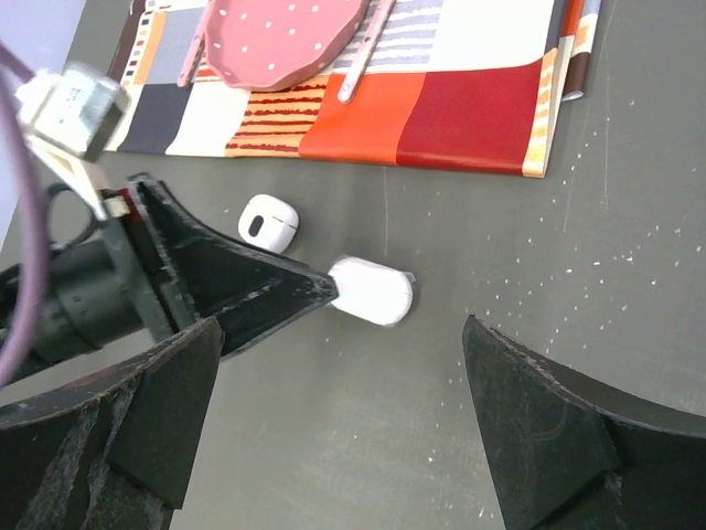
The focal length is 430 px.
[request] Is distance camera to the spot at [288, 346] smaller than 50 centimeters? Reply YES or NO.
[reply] YES
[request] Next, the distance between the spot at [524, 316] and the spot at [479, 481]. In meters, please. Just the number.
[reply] 0.11
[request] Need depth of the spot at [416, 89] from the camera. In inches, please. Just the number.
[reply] 13
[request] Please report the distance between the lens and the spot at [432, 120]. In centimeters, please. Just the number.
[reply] 32
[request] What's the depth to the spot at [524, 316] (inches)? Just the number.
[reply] 11
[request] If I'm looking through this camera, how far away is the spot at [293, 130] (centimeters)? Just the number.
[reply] 39
